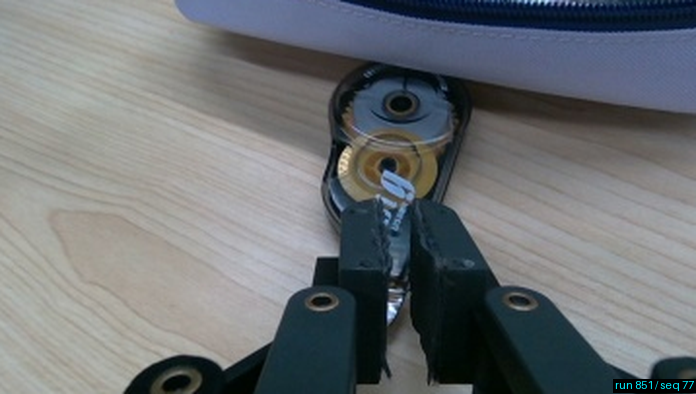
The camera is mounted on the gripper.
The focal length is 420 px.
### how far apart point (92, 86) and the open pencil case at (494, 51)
Just about 167 mm.

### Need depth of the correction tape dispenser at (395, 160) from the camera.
Somewhere near 126 mm.

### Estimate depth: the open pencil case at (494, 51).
I'd estimate 134 mm.

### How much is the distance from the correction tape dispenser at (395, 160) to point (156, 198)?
84 mm

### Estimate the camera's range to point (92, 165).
Looks like 160 mm.

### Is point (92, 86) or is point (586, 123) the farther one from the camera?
Point (92, 86) sits farther back.

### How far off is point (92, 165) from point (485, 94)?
153 mm

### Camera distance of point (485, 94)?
It's about 167 mm away.

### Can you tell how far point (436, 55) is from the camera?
142 mm.

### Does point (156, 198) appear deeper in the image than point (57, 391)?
yep

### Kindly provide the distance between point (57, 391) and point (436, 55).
Just about 148 mm.

